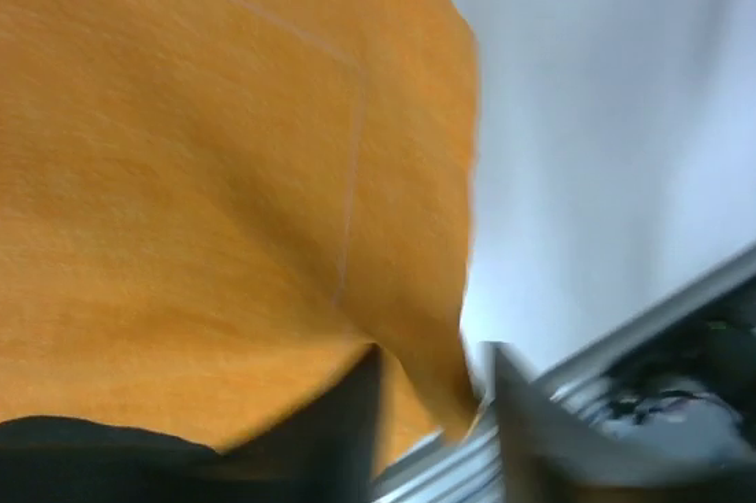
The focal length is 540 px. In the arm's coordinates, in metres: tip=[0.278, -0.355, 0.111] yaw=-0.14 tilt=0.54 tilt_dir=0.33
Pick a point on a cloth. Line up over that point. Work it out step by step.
Cloth: at (229, 137)
Where the gripper would land: (334, 219)
Gap right in the image: about -0.032 m
Gap up in the image: about 0.040 m
Image right, in the arm's axes = (cos(yaw), sin(yaw)) = (cos(-0.14), sin(-0.14)) = (0.990, -0.140)
Image up, in the arm's axes = (-sin(yaw), cos(yaw)) = (0.140, 0.990)
Move = gap right * image right + gap up * image up = -0.032 * (0.990, -0.140) + 0.040 * (0.140, 0.990) = (-0.026, 0.044) m
Goal = tip + move = (0.278, -0.355) + (-0.026, 0.044) = (0.252, -0.311) m
Distance to move = sqrt((-0.026)^2 + 0.044^2) = 0.051 m
Lined up to begin with (within 0.02 m)? 0.051 >= 0.02, so no
